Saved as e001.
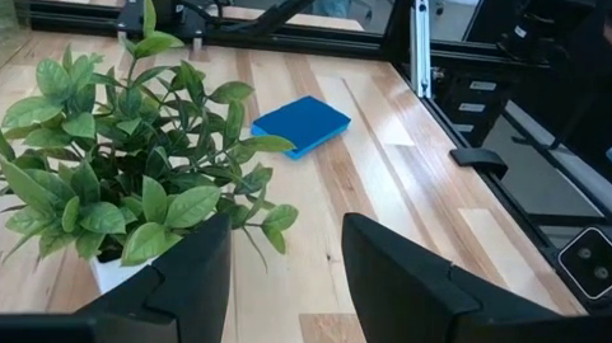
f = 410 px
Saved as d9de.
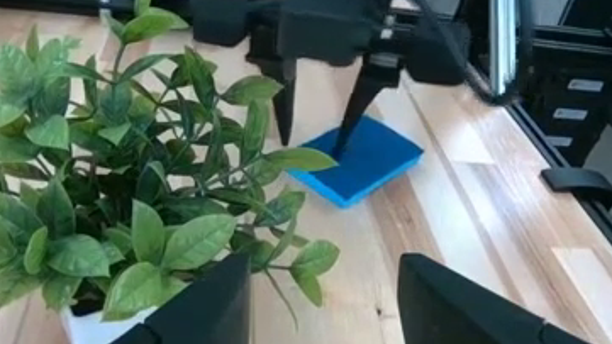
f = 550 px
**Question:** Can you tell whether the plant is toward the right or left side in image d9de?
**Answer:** left

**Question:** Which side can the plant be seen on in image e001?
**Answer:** left

